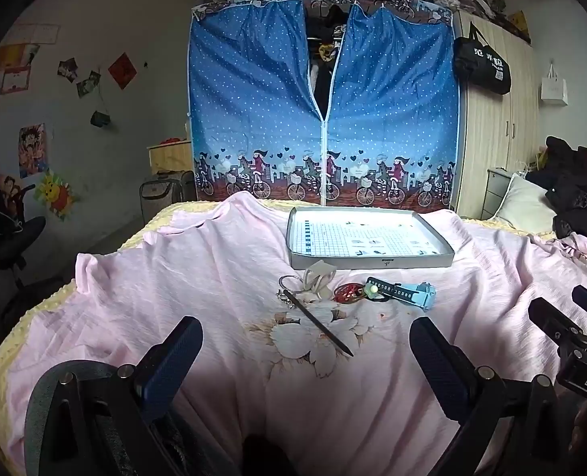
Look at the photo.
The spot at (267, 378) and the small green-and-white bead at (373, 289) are 206 mm apart.
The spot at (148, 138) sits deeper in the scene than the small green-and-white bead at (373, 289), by 1823 mm.
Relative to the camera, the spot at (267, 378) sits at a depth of 200 mm.
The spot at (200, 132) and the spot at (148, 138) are 1451 mm apart.
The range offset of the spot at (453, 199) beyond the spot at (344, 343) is 1015 mm.
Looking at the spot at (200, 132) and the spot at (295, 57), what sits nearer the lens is the spot at (295, 57).
